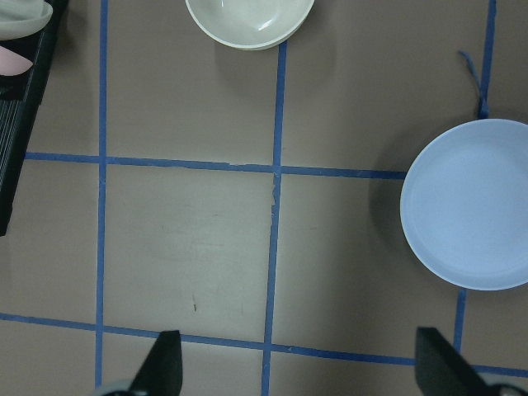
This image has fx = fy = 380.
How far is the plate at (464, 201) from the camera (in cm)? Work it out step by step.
Real size ≈ 19.2 cm
Edge pixels: (464, 124), (464, 286)
Size in the image = 286 - 124 = 162 px
Distance = focal length × real size / size in the image = 380 × 19.2 / 162 = 45.0 cm
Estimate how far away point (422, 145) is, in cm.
47.0
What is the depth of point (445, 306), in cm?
48.3
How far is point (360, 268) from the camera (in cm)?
49.1
